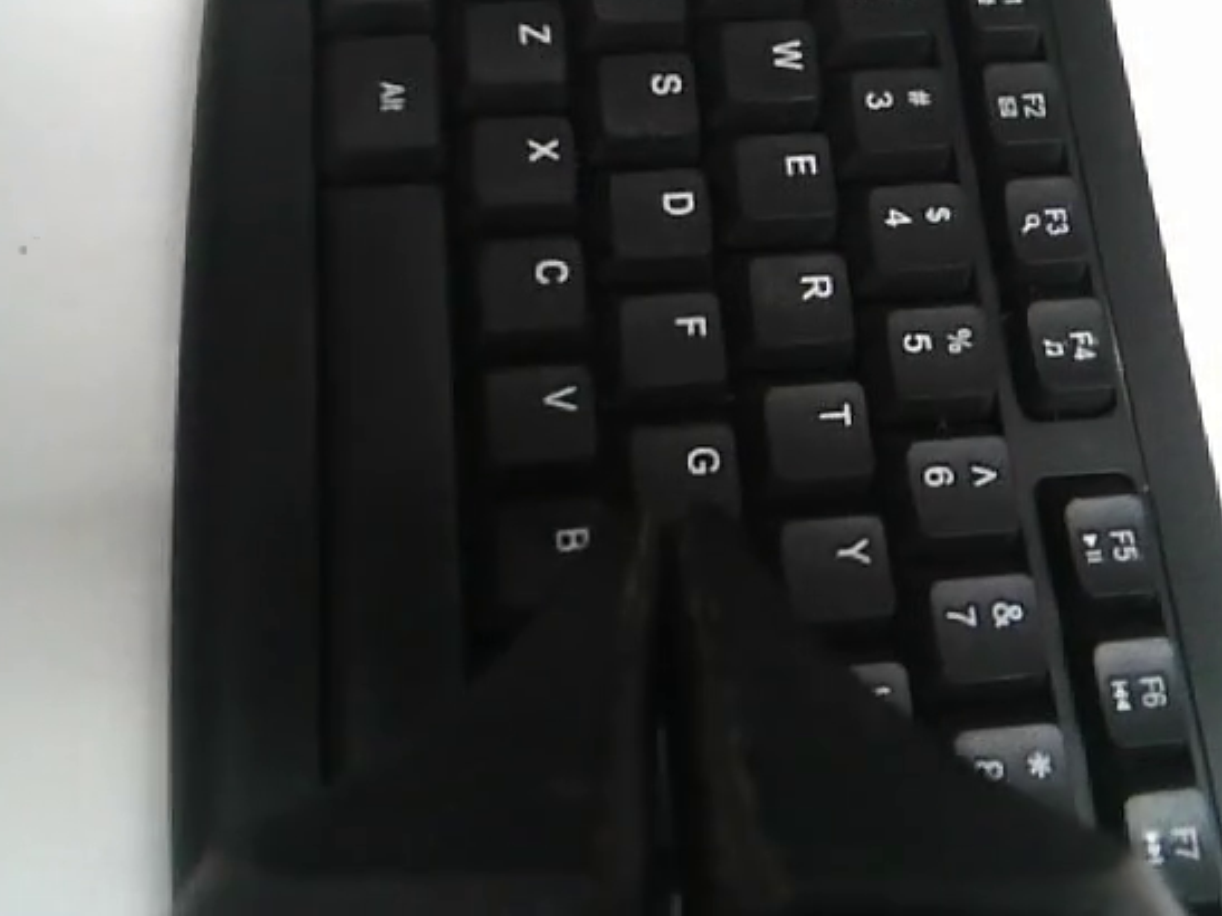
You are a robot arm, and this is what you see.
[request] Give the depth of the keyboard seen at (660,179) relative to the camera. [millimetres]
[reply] 161 mm
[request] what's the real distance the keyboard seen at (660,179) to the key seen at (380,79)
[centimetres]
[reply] 4.4 cm
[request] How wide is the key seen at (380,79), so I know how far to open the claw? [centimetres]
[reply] 1.6 cm
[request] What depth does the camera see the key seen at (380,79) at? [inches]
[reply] 6.4 in
